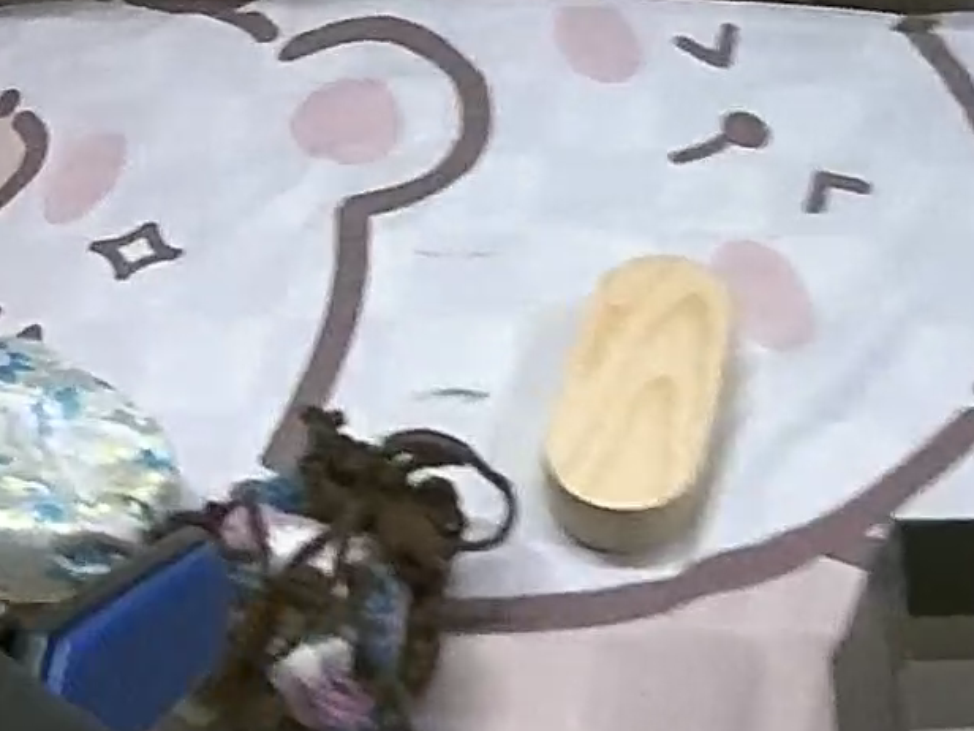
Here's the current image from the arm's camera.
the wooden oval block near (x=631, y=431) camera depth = 31.8 cm
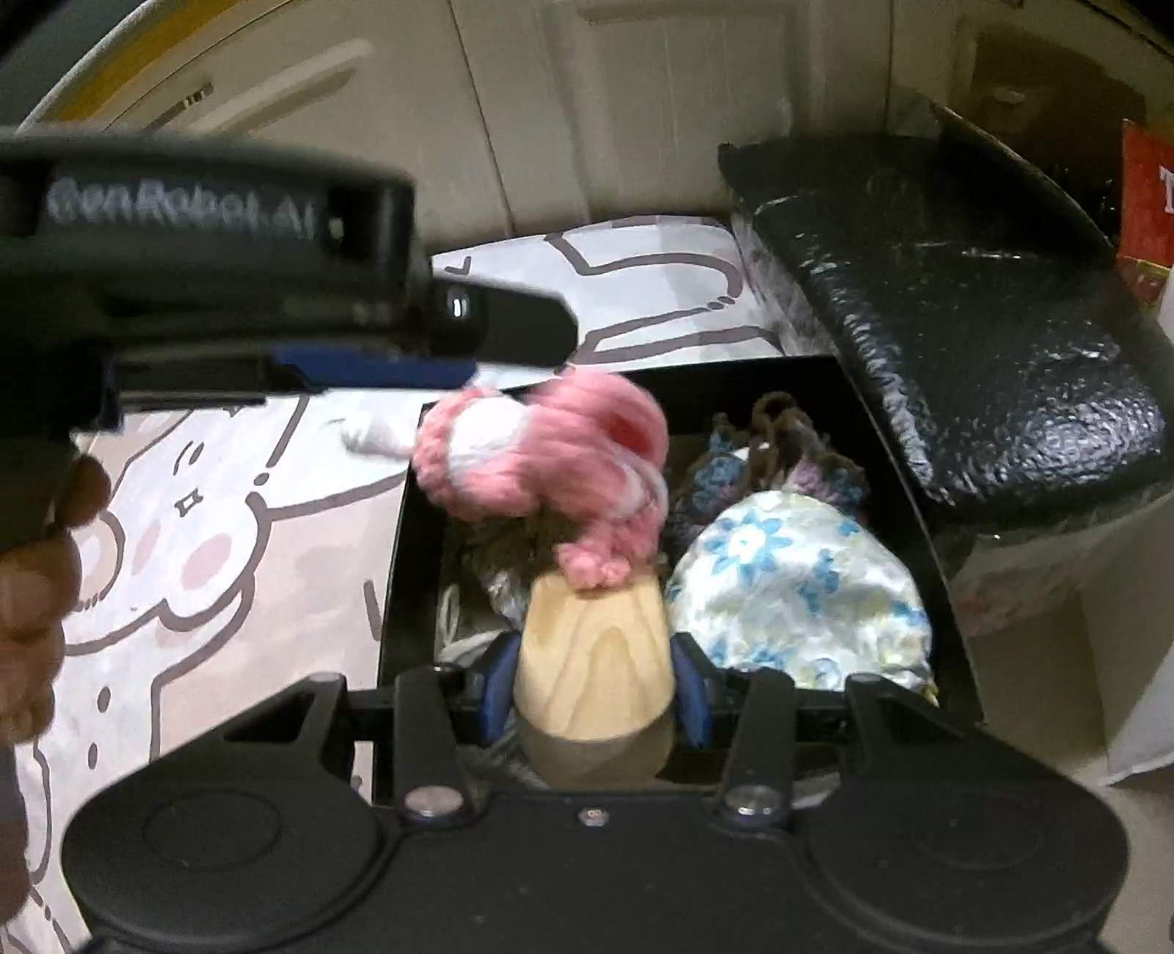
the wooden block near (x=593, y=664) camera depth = 12.3 cm
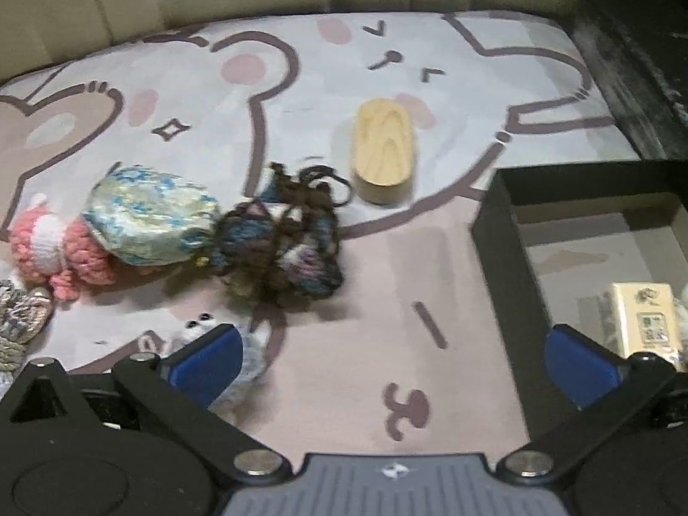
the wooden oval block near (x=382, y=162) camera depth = 33.7 cm
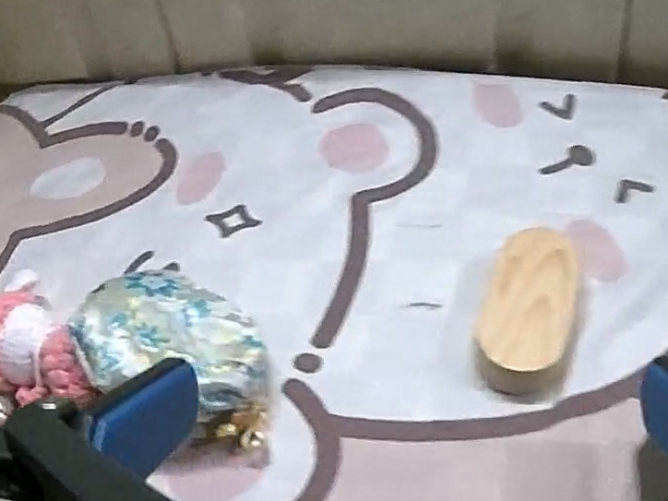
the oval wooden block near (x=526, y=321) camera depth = 32.8 cm
